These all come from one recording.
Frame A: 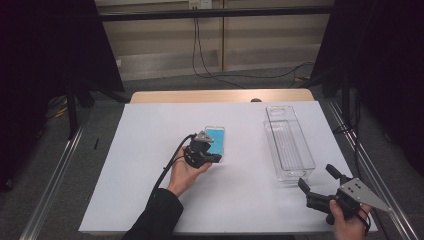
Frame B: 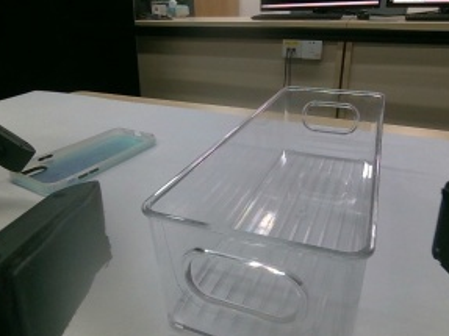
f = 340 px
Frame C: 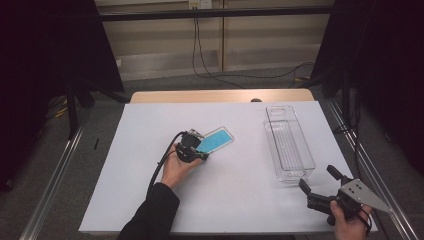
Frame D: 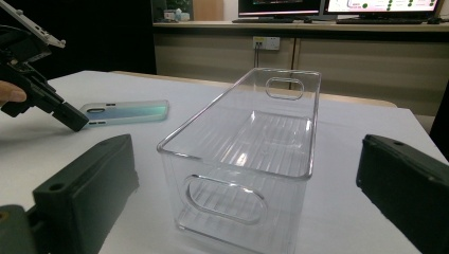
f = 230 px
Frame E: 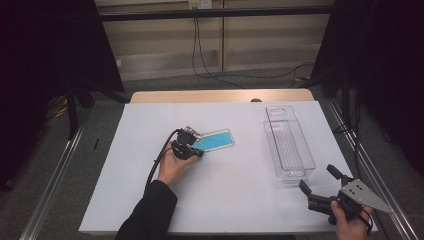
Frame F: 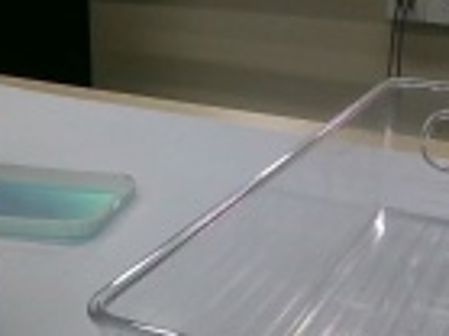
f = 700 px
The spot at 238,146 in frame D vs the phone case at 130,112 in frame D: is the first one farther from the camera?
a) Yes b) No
b
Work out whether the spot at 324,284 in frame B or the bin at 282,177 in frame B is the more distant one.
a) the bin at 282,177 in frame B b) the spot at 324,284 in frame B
a
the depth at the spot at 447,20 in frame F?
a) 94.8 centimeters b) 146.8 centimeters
b
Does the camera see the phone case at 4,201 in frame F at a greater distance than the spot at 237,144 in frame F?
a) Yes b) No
b
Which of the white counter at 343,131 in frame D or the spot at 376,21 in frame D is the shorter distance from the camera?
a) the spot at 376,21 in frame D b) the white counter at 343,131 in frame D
b
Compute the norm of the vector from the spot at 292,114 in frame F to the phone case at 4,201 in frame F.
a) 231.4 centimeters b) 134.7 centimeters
b
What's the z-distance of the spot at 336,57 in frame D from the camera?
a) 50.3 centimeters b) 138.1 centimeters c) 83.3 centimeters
b
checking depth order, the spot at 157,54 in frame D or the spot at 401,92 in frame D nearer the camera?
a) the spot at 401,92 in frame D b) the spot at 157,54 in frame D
a
